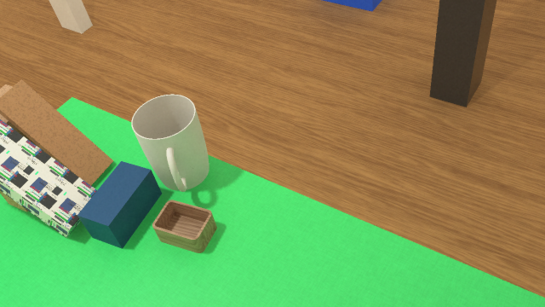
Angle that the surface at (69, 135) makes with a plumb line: 42°
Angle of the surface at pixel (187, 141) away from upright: 1°
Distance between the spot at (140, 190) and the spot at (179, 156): 7.8 cm
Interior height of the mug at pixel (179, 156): 11.9 cm
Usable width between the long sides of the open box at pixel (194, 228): 4.5 cm
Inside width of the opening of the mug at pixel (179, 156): 9.2 cm
